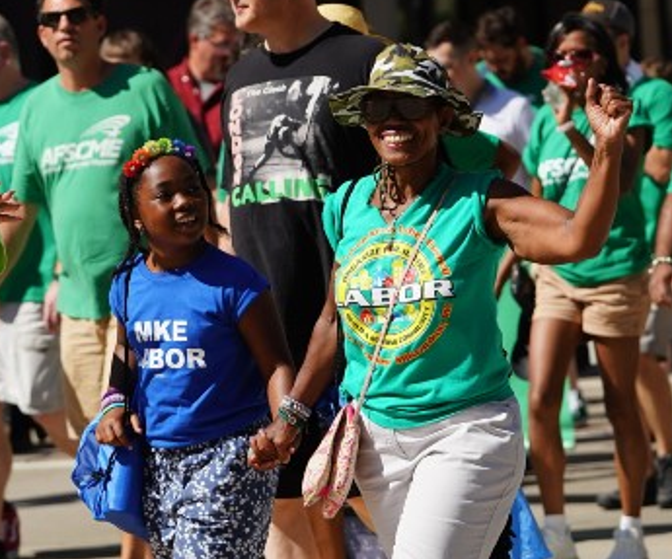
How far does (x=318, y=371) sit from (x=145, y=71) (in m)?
6.87

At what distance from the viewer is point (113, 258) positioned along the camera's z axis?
20663mm

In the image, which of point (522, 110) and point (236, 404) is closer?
point (236, 404)

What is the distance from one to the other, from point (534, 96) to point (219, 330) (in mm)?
10985

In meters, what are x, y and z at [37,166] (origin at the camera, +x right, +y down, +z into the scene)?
(-1.09, -0.41, 21.10)

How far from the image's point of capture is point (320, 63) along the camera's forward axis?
16.7m

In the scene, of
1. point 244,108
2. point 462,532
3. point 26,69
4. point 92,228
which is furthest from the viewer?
point 26,69

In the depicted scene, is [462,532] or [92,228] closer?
[462,532]

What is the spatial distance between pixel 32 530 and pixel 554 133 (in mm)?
5002

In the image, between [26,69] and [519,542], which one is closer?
[519,542]

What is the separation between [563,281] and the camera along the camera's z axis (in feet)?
71.2

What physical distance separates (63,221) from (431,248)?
741cm

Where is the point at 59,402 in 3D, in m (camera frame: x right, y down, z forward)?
(-1.12, 0.50, 23.46)

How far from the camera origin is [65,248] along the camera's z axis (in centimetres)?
2096

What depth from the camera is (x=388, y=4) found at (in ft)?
165

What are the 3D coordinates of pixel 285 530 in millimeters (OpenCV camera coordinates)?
(-146, 726, 16751)

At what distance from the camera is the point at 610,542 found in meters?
22.8

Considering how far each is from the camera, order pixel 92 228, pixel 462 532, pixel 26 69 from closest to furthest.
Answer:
pixel 462 532
pixel 92 228
pixel 26 69

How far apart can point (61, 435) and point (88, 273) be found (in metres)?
2.86

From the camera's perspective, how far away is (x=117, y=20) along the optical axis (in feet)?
149

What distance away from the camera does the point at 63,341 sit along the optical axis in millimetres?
21301

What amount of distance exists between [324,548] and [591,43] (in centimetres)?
327

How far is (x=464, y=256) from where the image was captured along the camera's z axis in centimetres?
1357
